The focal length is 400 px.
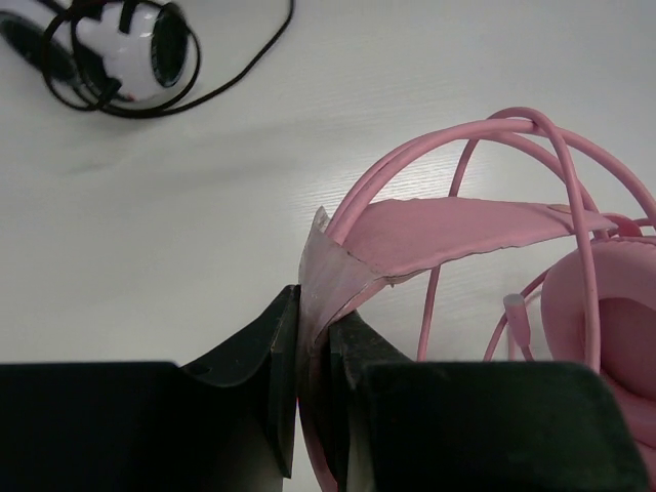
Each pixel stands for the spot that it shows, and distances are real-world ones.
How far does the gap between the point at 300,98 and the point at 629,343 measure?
0.325 metres

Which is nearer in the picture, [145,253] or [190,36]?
[145,253]

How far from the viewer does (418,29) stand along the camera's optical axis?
0.412 meters

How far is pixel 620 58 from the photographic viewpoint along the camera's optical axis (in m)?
0.431

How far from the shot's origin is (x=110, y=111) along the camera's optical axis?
0.359 meters

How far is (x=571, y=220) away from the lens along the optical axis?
0.152m

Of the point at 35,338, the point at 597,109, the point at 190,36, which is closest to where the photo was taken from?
the point at 35,338

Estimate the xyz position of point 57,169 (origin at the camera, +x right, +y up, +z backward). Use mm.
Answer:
(-243, 73, -353)

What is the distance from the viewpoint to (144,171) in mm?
361

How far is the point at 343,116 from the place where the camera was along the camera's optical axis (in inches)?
15.30

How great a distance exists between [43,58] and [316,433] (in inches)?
13.89

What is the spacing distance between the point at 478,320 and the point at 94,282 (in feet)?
1.128

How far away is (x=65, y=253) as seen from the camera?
1.126 feet

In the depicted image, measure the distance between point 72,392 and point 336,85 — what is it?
401 mm

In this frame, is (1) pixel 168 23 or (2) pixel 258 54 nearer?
(1) pixel 168 23

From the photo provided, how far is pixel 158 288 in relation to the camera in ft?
1.140

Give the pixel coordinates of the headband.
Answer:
(461, 231)

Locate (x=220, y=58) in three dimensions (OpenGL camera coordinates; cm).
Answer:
(-10.6, 18.6, -38.4)
